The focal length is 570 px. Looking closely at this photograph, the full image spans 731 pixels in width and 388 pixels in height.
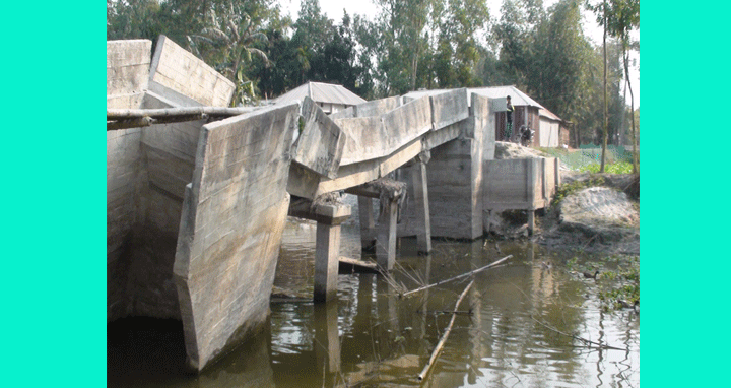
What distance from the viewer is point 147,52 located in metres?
6.83

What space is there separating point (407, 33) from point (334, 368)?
30.9m

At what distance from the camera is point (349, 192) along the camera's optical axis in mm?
10844

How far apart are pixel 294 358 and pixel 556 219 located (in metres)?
9.95

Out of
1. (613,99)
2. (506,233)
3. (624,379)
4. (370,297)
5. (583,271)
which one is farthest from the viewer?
(613,99)

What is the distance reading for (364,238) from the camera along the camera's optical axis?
13188 millimetres

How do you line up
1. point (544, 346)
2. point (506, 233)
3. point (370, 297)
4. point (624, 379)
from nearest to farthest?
point (624, 379) → point (544, 346) → point (370, 297) → point (506, 233)

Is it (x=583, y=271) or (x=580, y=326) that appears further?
(x=583, y=271)

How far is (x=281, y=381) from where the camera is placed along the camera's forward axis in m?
5.71

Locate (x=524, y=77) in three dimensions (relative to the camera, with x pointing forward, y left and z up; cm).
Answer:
(3675, -1018, 745)

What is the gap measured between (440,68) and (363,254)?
82.1ft

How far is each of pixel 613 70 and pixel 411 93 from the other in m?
22.1

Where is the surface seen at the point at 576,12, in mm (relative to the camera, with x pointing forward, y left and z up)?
(34031, -12498, 10751)

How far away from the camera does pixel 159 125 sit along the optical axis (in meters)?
6.80

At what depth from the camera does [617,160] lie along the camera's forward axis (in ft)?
76.6

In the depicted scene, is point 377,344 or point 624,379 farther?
point 377,344

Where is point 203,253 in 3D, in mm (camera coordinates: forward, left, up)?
(5230, 1476, -542)

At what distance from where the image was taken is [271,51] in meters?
35.8

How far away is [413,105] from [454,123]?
273 cm

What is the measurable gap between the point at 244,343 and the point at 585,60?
3236cm

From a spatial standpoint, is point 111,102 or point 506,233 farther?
point 506,233

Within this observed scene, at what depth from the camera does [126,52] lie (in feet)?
21.3

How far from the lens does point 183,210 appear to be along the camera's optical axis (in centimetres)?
505
